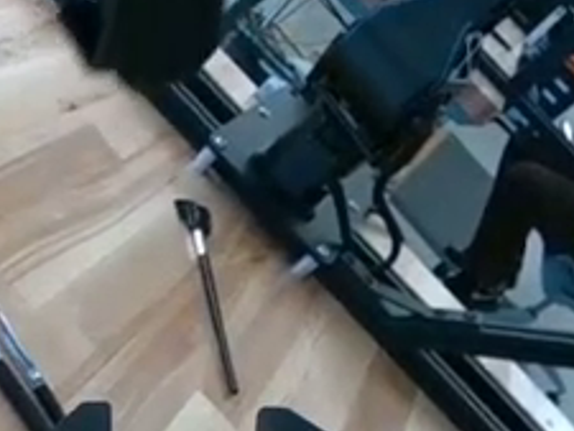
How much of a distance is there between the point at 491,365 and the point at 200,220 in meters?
0.289

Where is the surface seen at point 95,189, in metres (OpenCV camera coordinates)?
(-0.115, -0.016, 0.490)

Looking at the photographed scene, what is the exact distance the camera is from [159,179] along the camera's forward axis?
552 millimetres

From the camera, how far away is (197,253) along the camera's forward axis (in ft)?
1.725

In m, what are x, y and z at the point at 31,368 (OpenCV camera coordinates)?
(-0.115, 0.069, 0.358)

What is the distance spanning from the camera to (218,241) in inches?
21.79

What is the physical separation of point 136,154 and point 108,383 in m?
0.203

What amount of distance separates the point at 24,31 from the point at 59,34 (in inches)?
1.39

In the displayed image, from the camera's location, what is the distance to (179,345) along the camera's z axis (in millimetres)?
453

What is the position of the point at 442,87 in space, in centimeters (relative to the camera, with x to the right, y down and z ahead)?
(9.2, -7.7, 55.4)

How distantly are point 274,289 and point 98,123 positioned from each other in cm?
16.2

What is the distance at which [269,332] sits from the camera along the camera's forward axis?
20.79 inches

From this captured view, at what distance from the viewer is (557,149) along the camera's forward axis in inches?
83.33

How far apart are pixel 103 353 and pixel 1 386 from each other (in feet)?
0.234

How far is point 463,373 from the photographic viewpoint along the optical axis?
0.657 metres

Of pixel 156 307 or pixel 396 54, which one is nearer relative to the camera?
pixel 156 307

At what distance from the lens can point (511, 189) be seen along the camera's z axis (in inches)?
97.15

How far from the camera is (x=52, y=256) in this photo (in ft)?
1.390

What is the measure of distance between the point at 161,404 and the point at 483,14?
308 mm
